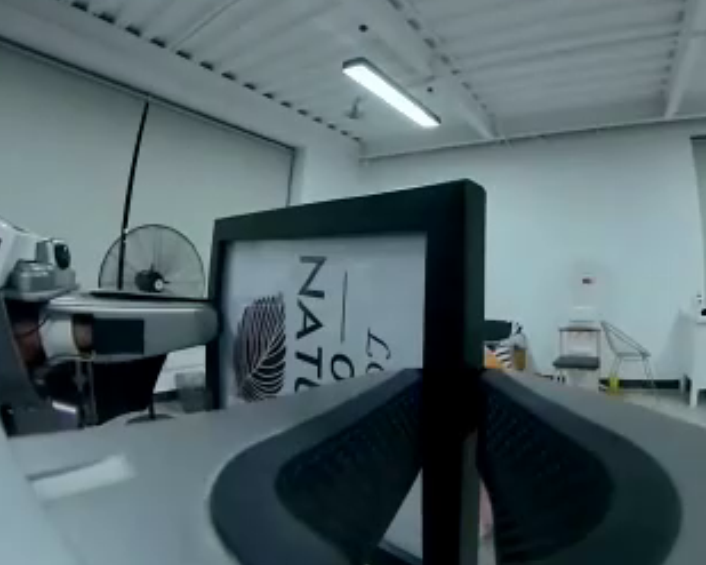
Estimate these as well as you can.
Which sits closer to the camera, the surface at x=439, y=140 or the surface at x=346, y=78, in this frame? Answer in JSON. Answer: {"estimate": "surface at x=346, y=78"}
How far would I have to move to get from the surface at x=346, y=78 to the surface at x=380, y=140 in a straight line? Answer in feet. Answer in JSON. Answer: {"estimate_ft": 5.2}
Who's closer to the camera, the surface at x=355, y=124 or the surface at x=592, y=312? Answer in JSON. Answer: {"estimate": "surface at x=592, y=312"}
For this image, is the surface at x=380, y=140 less than 10 ft away from the camera? Answer in JSON. Answer: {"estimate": false}
Measure the surface at x=355, y=124 to the surface at x=592, y=312, straight line. Answer in feet. Answer in JSON. Answer: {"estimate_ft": 11.4}
Using depth, how far is the surface at x=439, y=140 from the surface at x=656, y=223? Answer in feet. Answer in JSON. Answer: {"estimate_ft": 8.8}
Depth estimate for the surface at x=613, y=303, please. Answer in feet. Answer in JSON. Answer: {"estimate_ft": 9.3}
how far away is the surface at x=656, y=223 from the camera in this shot
Answer in feet. Answer in JSON. Answer: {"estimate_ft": 8.2}
